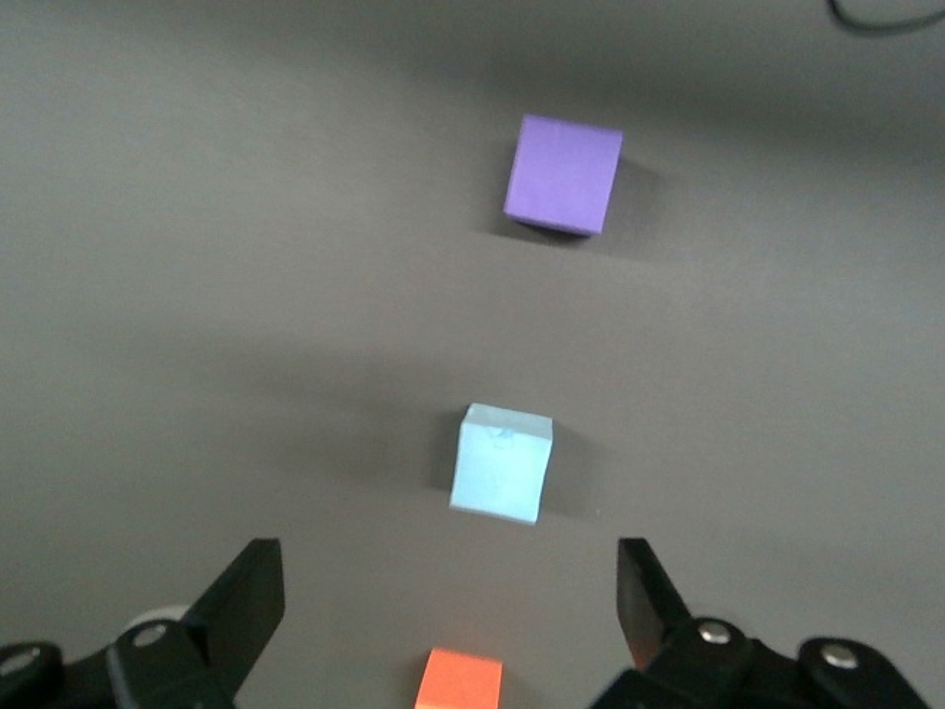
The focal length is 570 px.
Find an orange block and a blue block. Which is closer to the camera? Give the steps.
Orange block: pixel (458, 683), depth ≈ 44.0 cm
Blue block: pixel (502, 463), depth ≈ 38.1 cm
Comparison: 38.1 < 44.0
Closer to the camera: blue block
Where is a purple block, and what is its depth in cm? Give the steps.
Position in the image: (561, 175)
Endpoints: (513, 166), (613, 186)
Size in the image = sqrt((613 - 513)^2 + (186 - 166)^2) = 102 px
Physical size ≈ 6.2 cm
Depth = focal length * physical size / size in the image = 570 * 6.2 / 102 = 34.6 cm
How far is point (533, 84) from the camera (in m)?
0.396
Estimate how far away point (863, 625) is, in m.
0.429
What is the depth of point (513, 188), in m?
0.353
